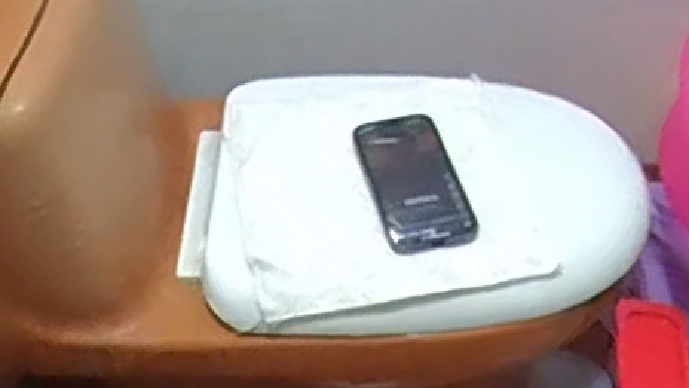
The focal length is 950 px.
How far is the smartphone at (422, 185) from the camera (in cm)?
86.4
